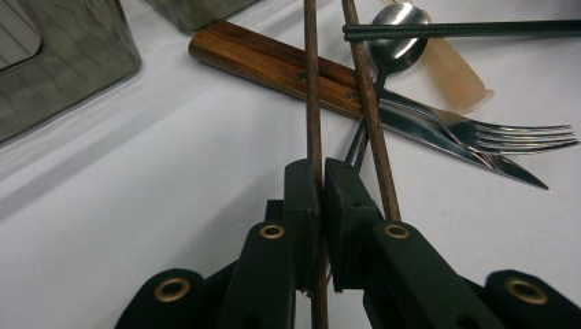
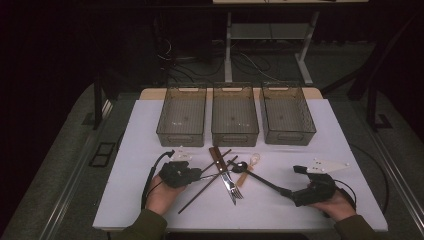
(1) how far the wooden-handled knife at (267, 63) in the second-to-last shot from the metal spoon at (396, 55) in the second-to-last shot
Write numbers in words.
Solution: Eight centimetres.
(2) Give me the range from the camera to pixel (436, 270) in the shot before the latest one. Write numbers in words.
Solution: Six centimetres.
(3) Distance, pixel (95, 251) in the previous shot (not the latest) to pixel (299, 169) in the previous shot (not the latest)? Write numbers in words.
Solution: Nine centimetres.
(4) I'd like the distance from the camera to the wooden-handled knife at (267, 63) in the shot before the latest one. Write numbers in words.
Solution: Sixteen centimetres.
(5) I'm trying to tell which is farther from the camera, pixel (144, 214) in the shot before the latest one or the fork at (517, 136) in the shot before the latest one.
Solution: The fork at (517, 136) in the shot before the latest one.
